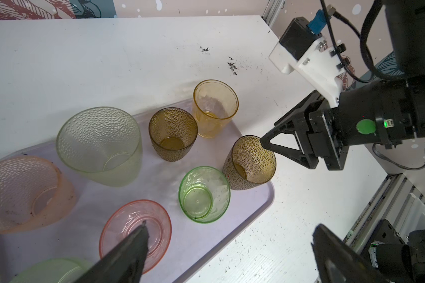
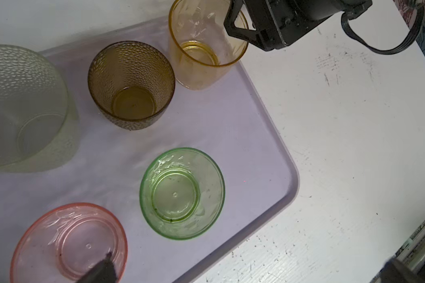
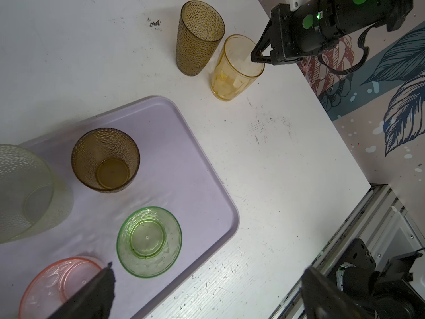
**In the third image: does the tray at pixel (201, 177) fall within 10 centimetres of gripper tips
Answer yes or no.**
No

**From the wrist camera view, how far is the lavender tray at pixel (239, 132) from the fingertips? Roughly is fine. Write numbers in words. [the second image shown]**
Twenty-six centimetres

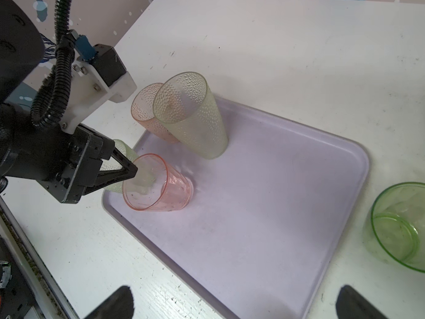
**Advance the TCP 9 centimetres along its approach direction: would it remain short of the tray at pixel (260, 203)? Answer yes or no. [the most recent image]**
Yes

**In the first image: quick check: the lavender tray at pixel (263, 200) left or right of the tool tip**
Right

